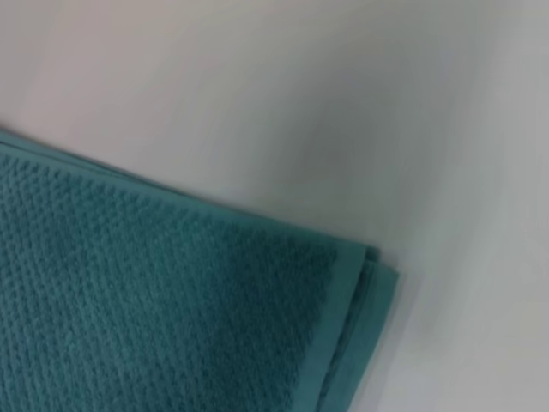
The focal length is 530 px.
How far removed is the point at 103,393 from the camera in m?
0.301

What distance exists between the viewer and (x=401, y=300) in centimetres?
29.4

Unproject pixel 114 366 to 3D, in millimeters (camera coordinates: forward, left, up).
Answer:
(302, 82, -94)

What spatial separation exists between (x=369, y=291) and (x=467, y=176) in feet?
0.271

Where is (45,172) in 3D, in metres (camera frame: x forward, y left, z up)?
(0.323, 0.129, 0.017)

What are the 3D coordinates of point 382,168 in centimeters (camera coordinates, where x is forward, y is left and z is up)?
(29.7, -6.8, 1.8)

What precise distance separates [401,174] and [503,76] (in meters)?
0.075

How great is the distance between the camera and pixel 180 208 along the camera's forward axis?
305 millimetres

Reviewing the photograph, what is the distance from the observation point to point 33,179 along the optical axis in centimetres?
32.5

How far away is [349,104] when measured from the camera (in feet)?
0.983

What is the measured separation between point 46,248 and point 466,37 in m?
0.267

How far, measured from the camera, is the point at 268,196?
30.3 centimetres

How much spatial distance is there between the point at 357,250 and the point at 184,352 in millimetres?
110

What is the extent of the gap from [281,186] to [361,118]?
0.059 meters

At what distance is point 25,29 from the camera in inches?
12.79

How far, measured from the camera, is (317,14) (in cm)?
30.3

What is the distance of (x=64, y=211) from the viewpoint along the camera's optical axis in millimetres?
318

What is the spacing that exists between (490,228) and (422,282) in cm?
4.6
